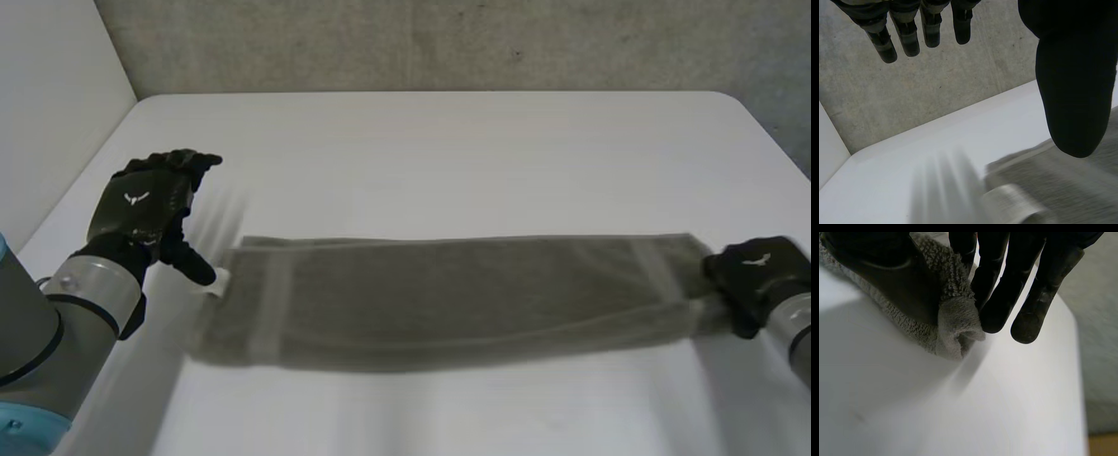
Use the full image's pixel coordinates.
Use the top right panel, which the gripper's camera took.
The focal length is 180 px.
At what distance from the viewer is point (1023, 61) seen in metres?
0.700

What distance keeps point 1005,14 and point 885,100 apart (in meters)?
0.514

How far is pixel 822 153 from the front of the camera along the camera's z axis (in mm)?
480

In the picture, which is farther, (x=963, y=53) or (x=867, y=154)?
(x=963, y=53)

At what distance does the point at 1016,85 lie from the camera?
71.0 cm

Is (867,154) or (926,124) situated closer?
(867,154)

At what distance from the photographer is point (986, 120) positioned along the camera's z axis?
19.88 inches

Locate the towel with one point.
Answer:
(1015, 200)

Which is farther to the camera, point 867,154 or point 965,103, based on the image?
point 965,103

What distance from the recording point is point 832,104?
0.569 metres

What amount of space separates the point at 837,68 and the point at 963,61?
397 millimetres

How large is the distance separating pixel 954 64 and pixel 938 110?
0.174 m

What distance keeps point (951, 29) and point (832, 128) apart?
492 mm

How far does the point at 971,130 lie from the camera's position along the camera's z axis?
47.1 centimetres

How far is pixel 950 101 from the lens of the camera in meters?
0.659

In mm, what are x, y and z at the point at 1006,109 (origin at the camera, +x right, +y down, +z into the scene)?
(110, -11, 529)

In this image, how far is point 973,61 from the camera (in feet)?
2.140

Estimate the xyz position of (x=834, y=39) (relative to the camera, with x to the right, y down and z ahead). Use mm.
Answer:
(-400, -221, 540)
